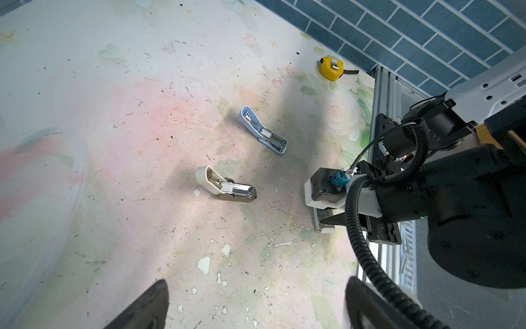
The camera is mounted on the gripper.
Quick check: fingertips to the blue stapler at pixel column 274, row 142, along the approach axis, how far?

282 millimetres

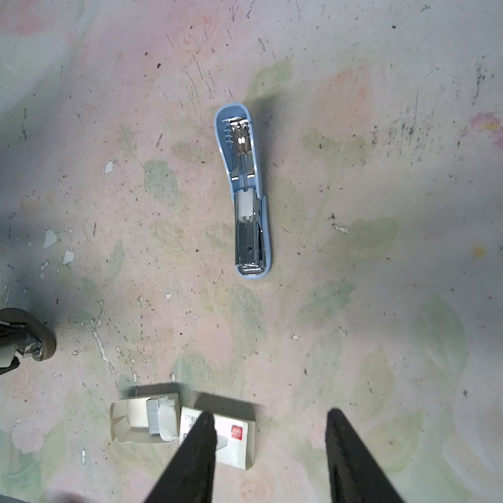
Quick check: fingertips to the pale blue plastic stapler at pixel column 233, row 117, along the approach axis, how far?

154 millimetres

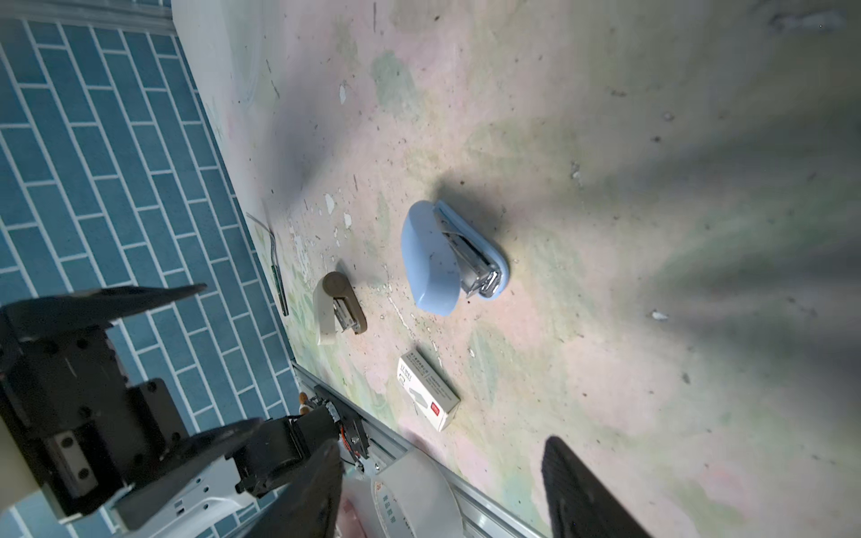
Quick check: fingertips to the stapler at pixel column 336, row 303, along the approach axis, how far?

209 millimetres

